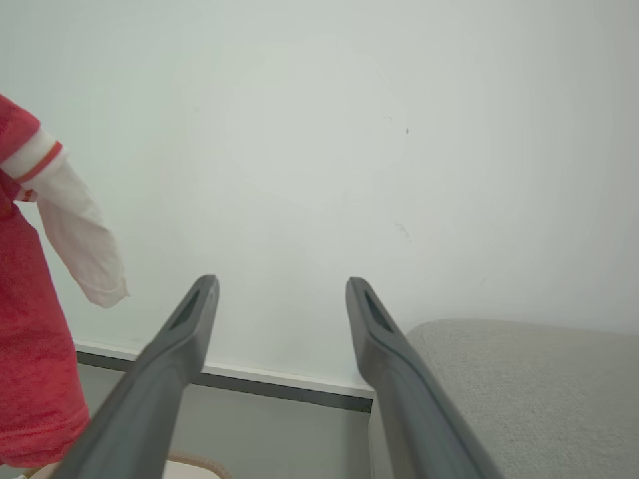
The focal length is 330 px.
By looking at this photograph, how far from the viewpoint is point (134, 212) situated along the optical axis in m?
0.620

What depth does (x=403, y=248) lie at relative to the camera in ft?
1.993

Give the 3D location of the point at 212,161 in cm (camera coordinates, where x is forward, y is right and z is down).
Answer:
(58.2, -19.6, -14.2)

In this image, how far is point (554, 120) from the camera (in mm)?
533

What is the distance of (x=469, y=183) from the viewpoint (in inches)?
22.37

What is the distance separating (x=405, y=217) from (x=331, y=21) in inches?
12.91

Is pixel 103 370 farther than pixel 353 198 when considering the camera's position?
Yes

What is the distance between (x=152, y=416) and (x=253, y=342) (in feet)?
2.211

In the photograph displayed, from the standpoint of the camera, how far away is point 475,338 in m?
0.438

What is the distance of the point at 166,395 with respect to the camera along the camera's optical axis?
0.217 ft

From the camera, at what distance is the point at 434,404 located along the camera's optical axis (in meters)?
0.064

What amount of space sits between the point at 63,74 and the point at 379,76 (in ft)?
1.820

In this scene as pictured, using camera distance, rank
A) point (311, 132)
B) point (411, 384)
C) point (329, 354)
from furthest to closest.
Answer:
point (329, 354) → point (311, 132) → point (411, 384)

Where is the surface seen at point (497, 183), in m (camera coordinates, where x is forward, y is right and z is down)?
(0.565, 0.289, -0.090)

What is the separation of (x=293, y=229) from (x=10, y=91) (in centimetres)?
60.2

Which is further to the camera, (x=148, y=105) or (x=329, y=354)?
(x=329, y=354)

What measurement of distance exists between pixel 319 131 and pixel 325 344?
1.385 ft

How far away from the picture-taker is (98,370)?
729 mm

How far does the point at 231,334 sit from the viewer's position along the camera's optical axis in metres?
0.692

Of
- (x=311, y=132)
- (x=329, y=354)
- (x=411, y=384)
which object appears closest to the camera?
(x=411, y=384)

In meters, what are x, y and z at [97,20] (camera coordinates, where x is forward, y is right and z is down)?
(0.524, -0.374, -0.372)

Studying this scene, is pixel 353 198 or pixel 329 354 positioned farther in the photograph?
pixel 329 354
